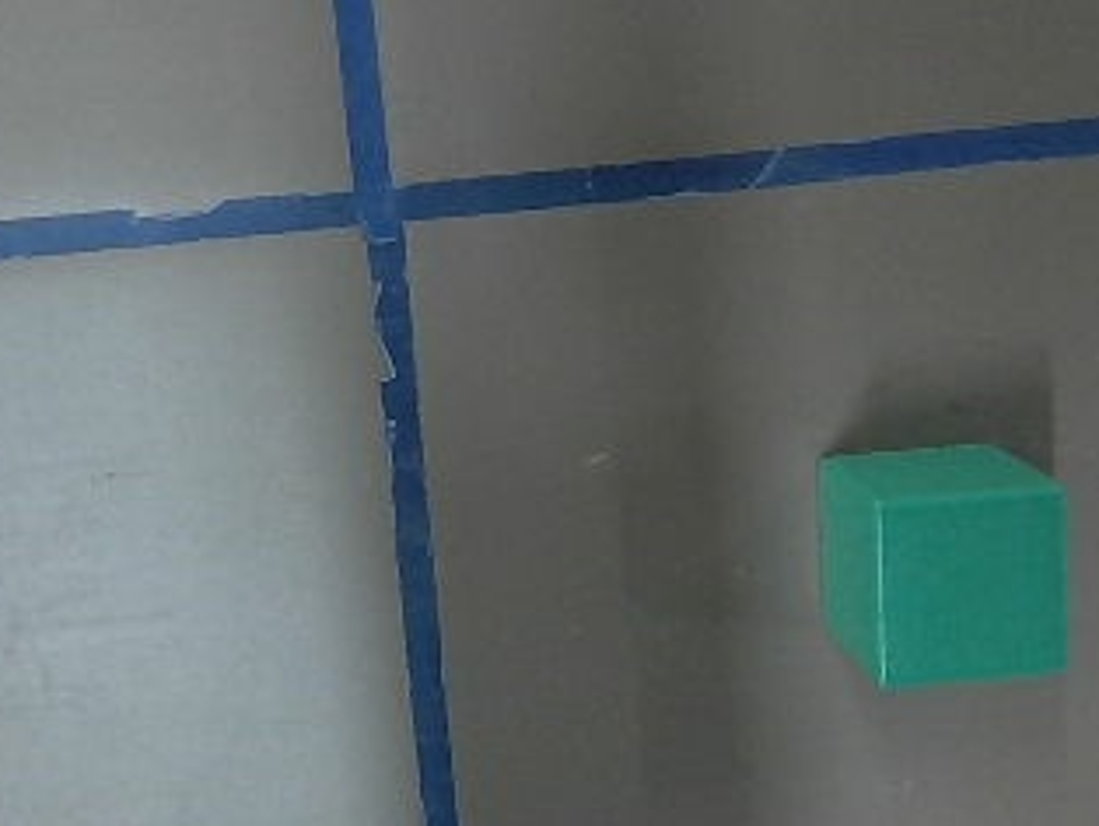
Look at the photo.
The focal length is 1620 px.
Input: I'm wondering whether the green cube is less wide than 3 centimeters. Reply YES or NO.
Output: NO.
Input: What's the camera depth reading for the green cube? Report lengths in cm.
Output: The camera sees the green cube at a depth of 39.9 centimeters.
